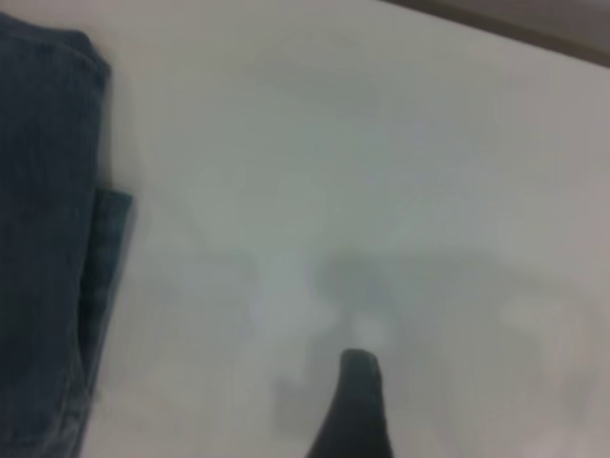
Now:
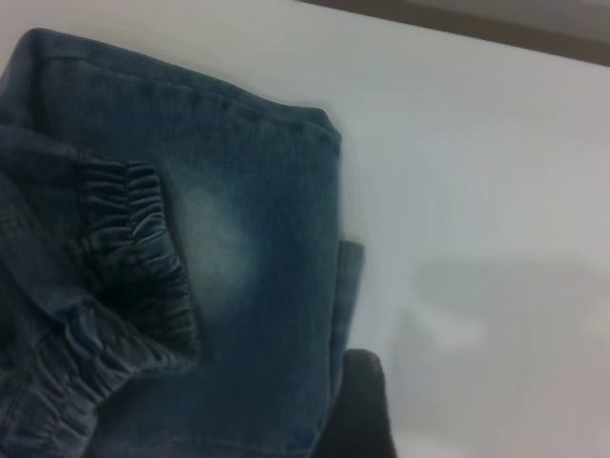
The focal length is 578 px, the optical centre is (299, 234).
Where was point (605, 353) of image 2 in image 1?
[407, 316]
